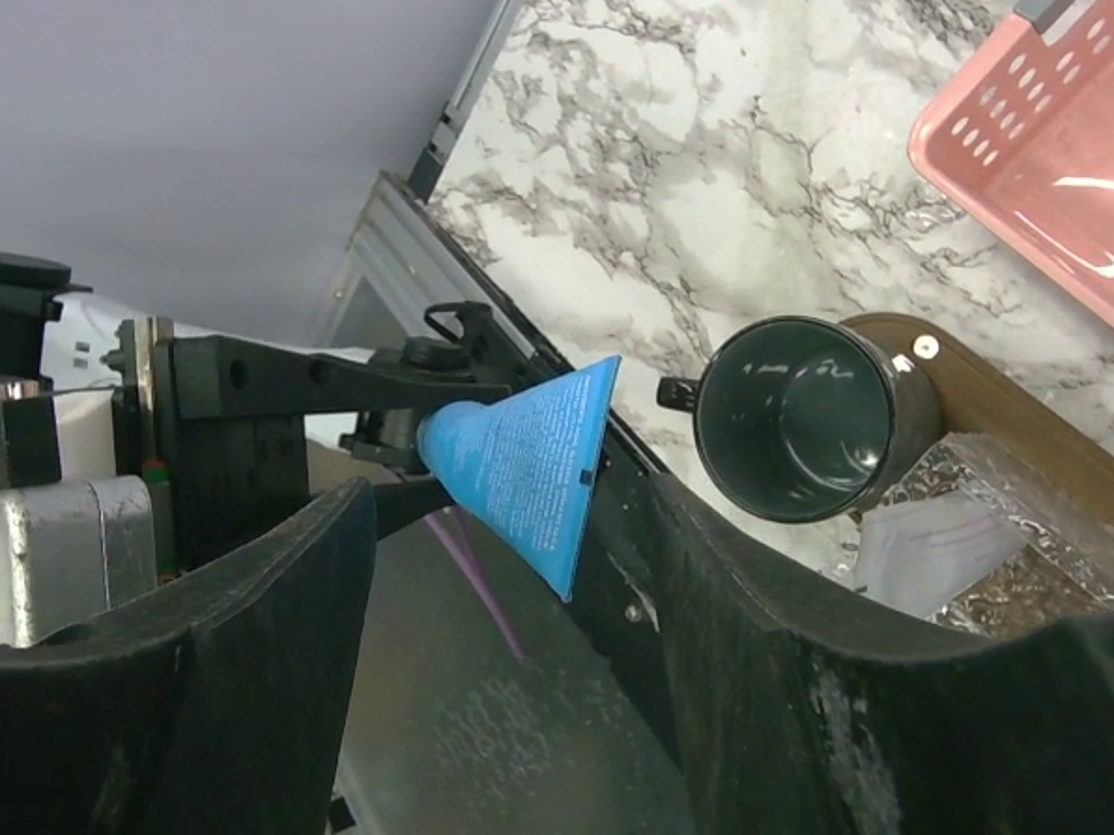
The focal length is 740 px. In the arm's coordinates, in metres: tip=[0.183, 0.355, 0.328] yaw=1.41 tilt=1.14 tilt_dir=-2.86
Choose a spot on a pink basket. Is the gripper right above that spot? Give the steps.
Pink basket: at (1025, 139)
Going straight down, the gripper lands at: (535, 486)
Gap right in the image ≈ 0.050 m
Gap up in the image ≈ 0.155 m
Image right, in the arm's axes = (cos(yaw), sin(yaw)) = (cos(1.41), sin(1.41)) = (0.160, 0.987)
Image up, in the arm's axes = (-sin(yaw), cos(yaw)) = (-0.987, 0.160)
Move = gap right · image right + gap up · image up = 0.050 · (0.160, 0.987) + 0.155 · (-0.987, 0.160) = (-0.145, 0.074) m
Target = tip + move = (0.183, 0.355) + (-0.145, 0.074) = (0.038, 0.429) m
Distance to move = √((-0.145)² + 0.074²) = 0.163 m
Lined up (within 0.02 m)? 0.163 ≥ 0.02, so no
